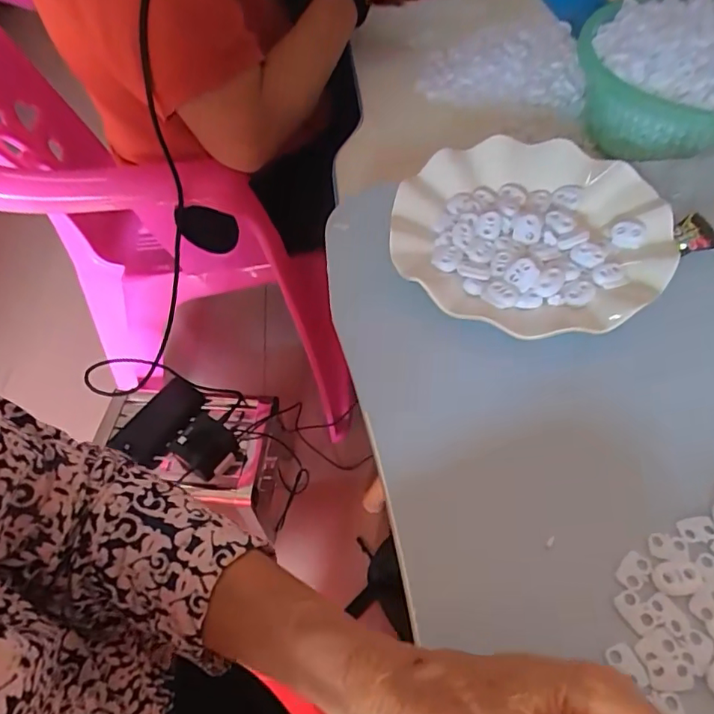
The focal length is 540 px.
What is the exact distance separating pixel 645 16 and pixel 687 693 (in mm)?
551

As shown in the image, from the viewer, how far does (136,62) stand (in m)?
0.575

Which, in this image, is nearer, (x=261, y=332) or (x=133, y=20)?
(x=133, y=20)

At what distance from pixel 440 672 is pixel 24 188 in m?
0.658

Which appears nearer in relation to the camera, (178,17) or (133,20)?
(133,20)

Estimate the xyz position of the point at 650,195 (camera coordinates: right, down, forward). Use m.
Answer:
(0.202, -0.111, 0.374)

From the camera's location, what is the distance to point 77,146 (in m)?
0.978

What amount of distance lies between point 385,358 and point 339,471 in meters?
0.531

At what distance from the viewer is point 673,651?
0.239 meters

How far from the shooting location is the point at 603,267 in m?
0.349

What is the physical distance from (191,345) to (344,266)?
1.133 m

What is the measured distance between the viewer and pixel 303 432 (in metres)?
1.109

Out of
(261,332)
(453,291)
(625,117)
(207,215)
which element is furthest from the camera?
(261,332)

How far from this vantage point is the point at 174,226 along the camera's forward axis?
75.1 cm

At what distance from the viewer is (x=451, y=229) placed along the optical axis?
378 mm

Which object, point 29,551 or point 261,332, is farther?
point 261,332

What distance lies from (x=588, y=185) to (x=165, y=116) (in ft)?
1.539

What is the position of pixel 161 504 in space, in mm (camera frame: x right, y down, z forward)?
(-105, 79, 291)

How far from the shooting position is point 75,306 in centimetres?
96.3

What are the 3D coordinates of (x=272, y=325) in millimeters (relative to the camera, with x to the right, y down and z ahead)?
(-203, -75, 1305)

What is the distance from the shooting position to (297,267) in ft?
2.640

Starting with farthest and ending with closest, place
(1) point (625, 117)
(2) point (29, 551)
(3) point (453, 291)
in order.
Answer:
1. (1) point (625, 117)
2. (3) point (453, 291)
3. (2) point (29, 551)

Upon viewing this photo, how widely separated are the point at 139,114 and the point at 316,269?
0.949ft
